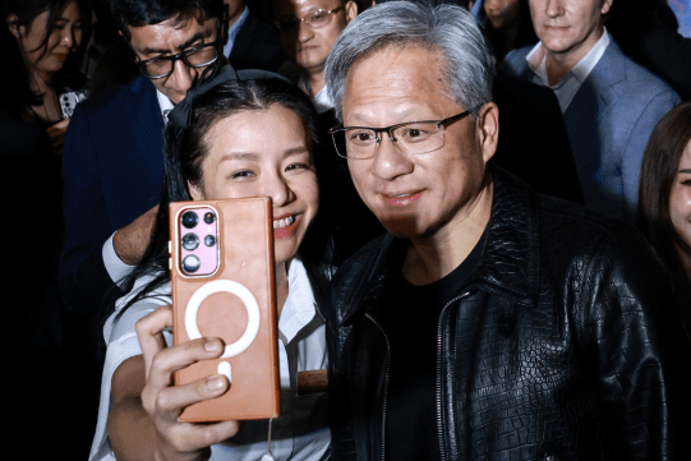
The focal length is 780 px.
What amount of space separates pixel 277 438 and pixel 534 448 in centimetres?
54

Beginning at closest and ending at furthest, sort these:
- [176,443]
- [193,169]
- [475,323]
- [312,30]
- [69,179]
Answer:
[176,443], [475,323], [193,169], [69,179], [312,30]

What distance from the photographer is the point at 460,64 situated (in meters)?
1.48

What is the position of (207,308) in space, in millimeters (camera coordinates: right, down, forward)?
(-204, 115, 1161)

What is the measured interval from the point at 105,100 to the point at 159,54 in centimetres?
36

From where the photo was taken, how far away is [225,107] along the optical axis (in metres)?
1.67

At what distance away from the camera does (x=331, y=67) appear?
162 centimetres

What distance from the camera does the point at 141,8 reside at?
241 centimetres

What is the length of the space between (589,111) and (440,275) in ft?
5.50

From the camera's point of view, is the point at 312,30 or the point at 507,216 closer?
the point at 507,216

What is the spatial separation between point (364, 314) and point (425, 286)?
138 mm

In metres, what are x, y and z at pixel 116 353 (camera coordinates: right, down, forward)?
(-0.43, 0.23, 1.47)

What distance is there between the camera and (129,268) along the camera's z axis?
7.28 ft

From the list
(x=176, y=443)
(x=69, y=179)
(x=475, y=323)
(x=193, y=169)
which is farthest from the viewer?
(x=69, y=179)

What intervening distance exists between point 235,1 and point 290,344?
284 cm

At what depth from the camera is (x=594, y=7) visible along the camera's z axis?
3.04 metres

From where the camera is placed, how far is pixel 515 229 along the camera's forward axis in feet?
4.71

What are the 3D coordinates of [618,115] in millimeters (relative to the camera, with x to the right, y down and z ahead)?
(1015, -427, 2874)

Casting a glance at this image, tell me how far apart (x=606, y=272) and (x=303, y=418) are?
0.72m

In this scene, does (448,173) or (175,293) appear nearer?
(175,293)

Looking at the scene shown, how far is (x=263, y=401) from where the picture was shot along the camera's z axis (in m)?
1.13

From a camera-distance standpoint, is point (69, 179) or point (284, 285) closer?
point (284, 285)

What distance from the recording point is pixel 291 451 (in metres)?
1.63
